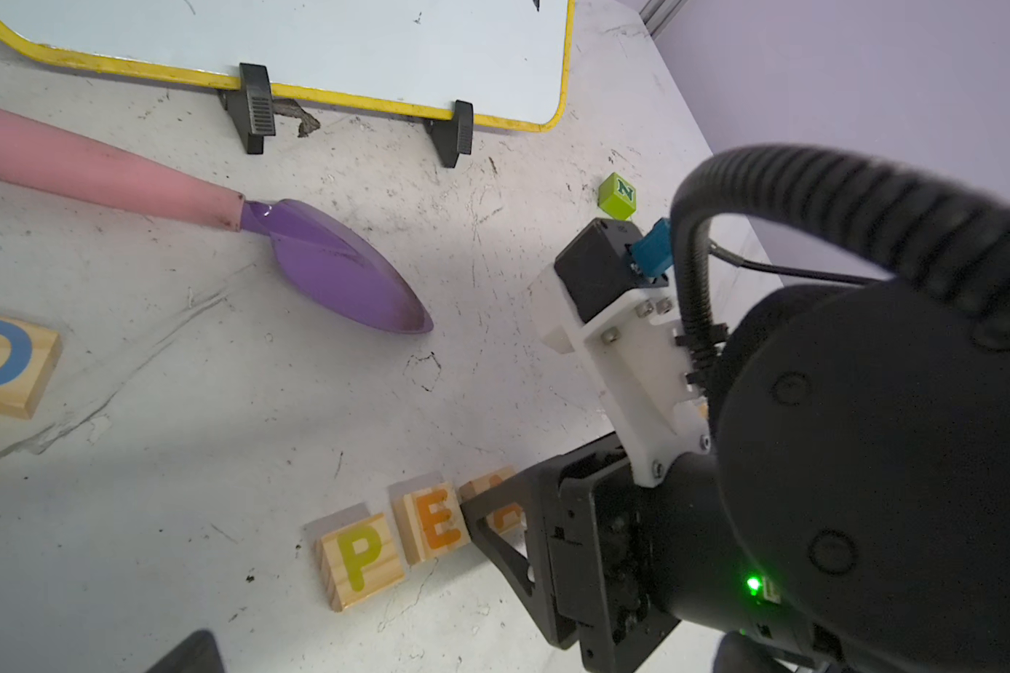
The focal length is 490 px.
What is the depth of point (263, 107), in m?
0.254
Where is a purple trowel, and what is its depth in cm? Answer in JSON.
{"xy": [8, 147], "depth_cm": 19.0}
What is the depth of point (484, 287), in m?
0.333
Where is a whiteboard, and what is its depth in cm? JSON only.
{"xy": [396, 32], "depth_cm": 29.7}
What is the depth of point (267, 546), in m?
0.207
